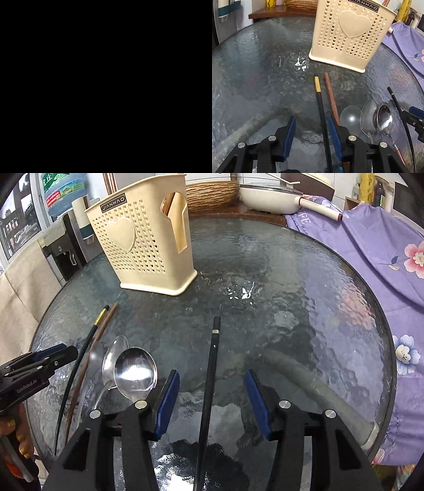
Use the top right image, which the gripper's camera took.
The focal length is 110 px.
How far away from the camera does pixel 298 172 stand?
9.1 centimetres

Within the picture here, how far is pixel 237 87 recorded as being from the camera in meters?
0.15

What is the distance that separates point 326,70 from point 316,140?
136 millimetres

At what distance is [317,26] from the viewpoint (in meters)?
0.17

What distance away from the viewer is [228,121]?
4.20 inches

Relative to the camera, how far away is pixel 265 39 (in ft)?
0.86

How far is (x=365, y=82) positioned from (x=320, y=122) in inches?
5.44

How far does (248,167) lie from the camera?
0.05 metres

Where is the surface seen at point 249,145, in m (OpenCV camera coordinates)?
(-0.056, 0.048, 0.064)

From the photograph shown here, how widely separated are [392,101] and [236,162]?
274 millimetres

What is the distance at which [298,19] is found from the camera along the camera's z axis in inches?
17.17

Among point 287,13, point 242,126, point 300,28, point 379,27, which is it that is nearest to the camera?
point 242,126

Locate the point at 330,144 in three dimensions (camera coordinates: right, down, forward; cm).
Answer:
(1.6, 7.3, 12.3)

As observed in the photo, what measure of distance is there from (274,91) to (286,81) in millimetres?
27

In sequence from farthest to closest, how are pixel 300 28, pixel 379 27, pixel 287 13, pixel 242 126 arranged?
1. pixel 287 13
2. pixel 300 28
3. pixel 379 27
4. pixel 242 126

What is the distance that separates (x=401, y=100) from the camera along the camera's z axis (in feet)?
0.69

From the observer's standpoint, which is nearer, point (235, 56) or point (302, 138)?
point (302, 138)

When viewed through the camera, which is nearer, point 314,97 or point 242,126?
point 242,126

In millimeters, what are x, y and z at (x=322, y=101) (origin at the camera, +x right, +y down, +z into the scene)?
(6, 22, 159)

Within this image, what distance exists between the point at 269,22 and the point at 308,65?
1.096 ft

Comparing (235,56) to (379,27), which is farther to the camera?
(235,56)

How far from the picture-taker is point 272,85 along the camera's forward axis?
0.17 metres

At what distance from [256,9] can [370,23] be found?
858 millimetres
